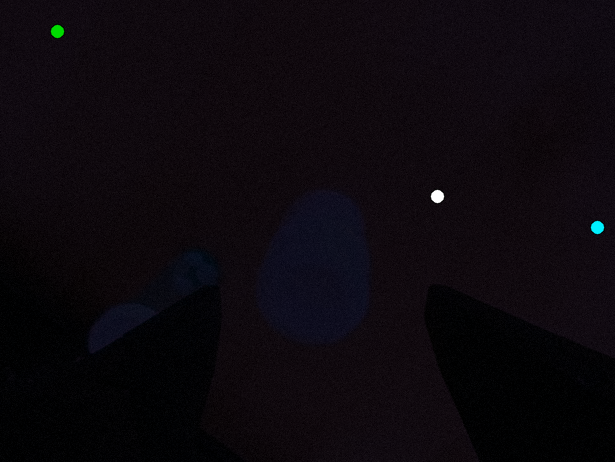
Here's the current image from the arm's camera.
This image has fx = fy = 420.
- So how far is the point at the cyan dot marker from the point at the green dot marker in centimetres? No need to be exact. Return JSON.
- {"value_cm": 22}
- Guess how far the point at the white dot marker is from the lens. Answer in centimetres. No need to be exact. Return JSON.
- {"value_cm": 16}
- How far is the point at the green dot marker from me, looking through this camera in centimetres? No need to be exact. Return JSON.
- {"value_cm": 15}
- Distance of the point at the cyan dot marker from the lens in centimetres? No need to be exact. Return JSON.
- {"value_cm": 16}
